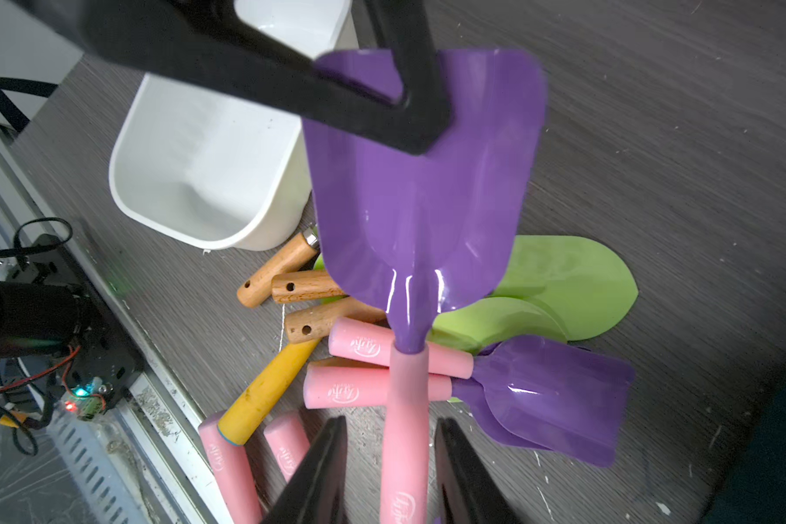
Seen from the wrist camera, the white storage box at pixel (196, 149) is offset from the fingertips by 20.8 cm to the left.
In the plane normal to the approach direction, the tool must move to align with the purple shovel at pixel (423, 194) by 0.8 cm to the right and 6.3 cm up.
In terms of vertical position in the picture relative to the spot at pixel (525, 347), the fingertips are further down.
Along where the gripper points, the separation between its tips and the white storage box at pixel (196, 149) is 25.7 cm.
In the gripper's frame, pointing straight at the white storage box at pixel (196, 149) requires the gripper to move up.
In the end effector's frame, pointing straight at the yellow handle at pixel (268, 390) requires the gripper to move down.
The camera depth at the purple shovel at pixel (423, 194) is 9.9 cm.
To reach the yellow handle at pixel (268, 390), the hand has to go left.
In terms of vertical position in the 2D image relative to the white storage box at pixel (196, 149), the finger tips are further down.
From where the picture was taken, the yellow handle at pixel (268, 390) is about 21.7 cm away.
